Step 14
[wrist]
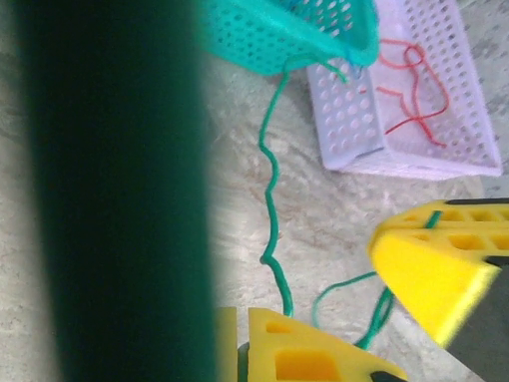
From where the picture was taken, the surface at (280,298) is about 337 mm away.
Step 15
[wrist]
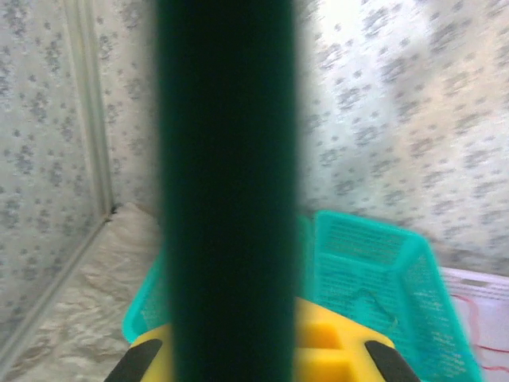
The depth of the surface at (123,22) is 538 mm.
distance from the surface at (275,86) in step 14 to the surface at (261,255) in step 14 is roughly 175 mm
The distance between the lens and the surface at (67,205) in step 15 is 623 mm.
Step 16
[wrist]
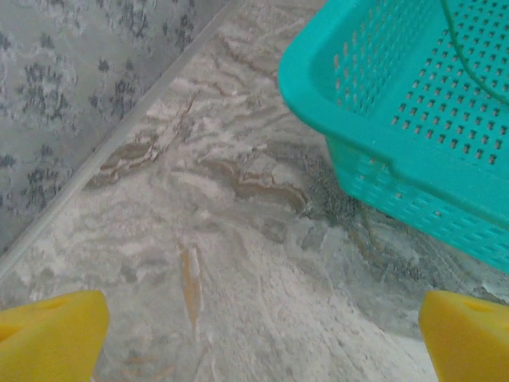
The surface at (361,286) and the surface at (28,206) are 278 mm apart.
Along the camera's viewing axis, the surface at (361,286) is 189 mm out.
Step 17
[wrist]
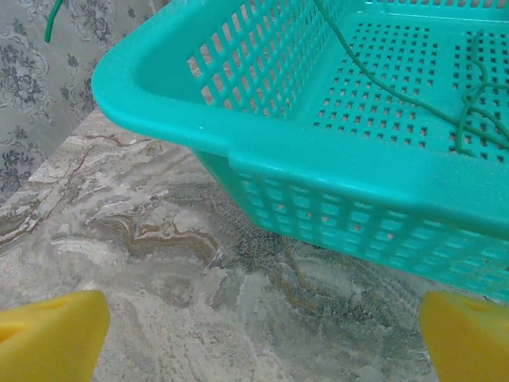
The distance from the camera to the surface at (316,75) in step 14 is 417 mm.
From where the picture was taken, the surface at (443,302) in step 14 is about 132 mm away.
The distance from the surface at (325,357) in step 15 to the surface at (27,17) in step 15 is 575 mm.
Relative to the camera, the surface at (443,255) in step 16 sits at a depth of 195 mm.
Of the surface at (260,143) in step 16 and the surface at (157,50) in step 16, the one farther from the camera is the surface at (157,50) in step 16.
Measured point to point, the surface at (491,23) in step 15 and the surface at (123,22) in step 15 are 610 mm apart.
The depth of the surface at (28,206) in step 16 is 270 mm.
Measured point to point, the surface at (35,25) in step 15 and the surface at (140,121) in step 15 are 232 mm apart.
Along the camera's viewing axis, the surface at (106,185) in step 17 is 214 mm out.
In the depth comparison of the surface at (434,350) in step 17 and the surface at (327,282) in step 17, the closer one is the surface at (434,350) in step 17.
